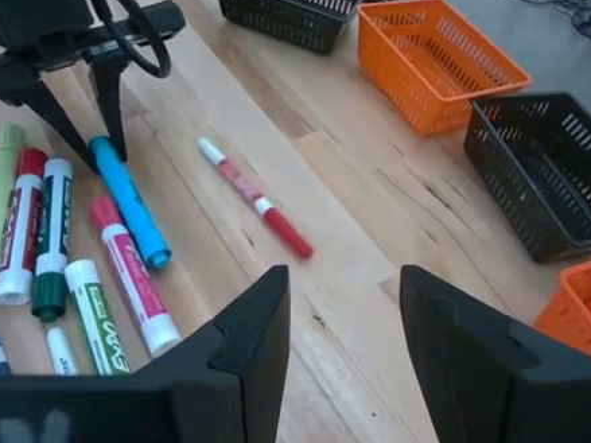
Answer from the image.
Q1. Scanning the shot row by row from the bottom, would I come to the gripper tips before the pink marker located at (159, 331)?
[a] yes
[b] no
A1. b

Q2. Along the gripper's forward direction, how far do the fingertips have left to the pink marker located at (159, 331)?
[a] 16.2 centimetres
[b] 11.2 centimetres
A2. b

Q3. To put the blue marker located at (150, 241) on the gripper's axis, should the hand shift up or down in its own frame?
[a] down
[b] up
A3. a

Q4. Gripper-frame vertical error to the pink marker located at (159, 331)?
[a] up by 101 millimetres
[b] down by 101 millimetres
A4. b

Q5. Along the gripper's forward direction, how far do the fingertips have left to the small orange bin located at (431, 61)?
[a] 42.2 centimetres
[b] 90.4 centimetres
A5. a

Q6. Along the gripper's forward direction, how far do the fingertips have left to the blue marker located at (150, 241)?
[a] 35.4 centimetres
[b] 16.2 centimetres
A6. b

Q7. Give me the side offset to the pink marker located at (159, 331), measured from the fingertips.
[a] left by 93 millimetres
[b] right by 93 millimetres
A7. a

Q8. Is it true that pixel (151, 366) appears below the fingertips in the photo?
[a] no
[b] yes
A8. b

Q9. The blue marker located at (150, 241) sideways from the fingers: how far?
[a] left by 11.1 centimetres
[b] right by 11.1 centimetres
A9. a

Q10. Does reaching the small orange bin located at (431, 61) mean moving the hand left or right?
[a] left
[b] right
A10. b

